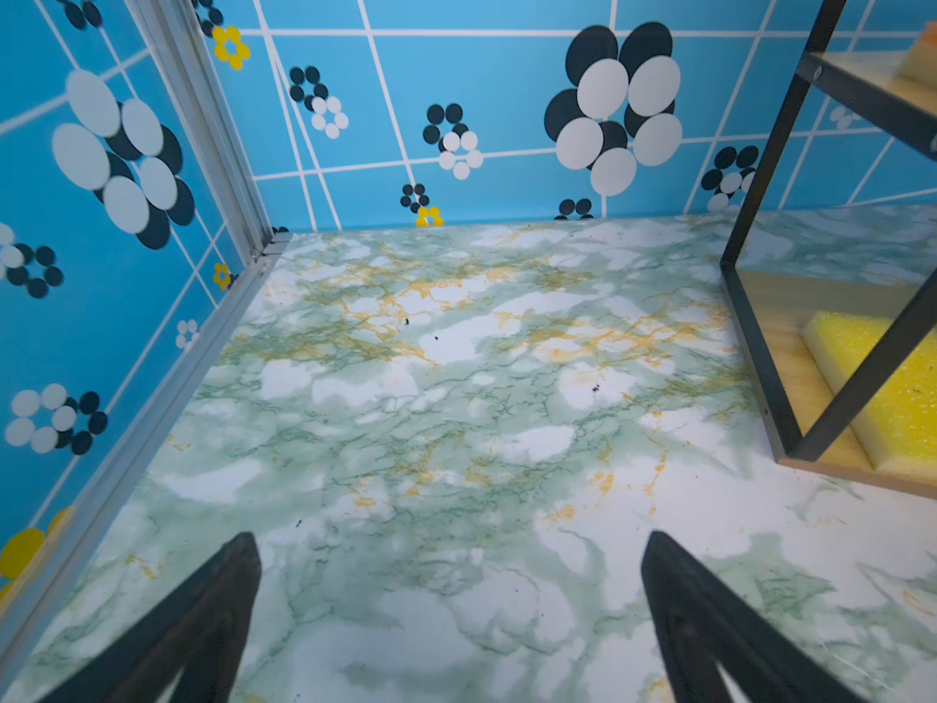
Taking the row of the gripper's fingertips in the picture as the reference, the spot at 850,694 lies below it.
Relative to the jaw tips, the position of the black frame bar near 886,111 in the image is higher.
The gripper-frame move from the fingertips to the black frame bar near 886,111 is 21.8cm right, 9.0cm up and 15.3cm forward.
